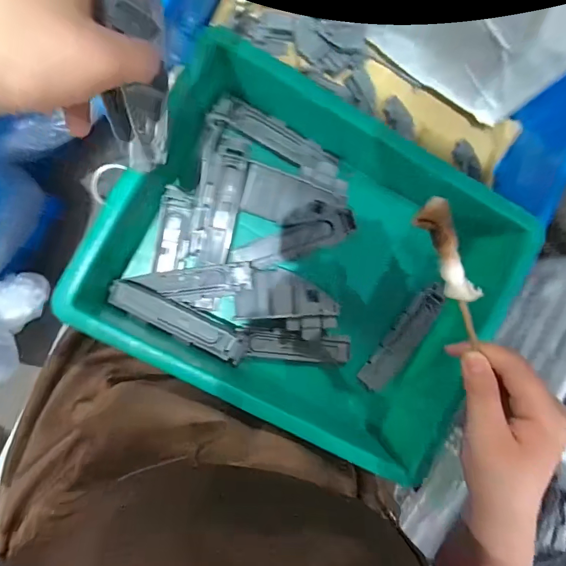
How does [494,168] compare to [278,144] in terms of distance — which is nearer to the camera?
[278,144]

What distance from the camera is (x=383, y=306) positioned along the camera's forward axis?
15.96 inches

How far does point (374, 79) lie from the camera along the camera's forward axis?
2.860 feet

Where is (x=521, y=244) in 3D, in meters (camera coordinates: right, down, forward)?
(0.213, -0.034, 0.343)

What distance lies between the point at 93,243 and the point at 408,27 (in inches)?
31.06

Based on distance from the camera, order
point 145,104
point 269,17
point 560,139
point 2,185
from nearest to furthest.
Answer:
1. point 145,104
2. point 2,185
3. point 560,139
4. point 269,17

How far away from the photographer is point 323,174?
37.0 centimetres

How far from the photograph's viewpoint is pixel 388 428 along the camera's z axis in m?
0.399

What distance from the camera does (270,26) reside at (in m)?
0.812

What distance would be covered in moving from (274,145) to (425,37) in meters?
0.601

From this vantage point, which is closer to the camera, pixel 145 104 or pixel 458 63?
pixel 145 104

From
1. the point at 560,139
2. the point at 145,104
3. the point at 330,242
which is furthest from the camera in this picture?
the point at 560,139

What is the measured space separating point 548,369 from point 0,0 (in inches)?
32.12

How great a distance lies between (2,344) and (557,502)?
1.078 meters

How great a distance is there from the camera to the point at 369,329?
406 mm

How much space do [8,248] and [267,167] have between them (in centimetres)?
51.6

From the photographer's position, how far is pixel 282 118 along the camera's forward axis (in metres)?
0.377

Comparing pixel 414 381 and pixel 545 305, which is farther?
pixel 545 305

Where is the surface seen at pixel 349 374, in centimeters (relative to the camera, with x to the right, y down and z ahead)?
(7.0, 9.5, 40.2)

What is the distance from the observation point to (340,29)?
795 mm

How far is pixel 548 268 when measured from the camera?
30.74 inches

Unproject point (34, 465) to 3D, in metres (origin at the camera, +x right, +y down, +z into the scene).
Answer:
(-0.221, 0.162, 0.343)

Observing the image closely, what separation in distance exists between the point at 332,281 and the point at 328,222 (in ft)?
0.201
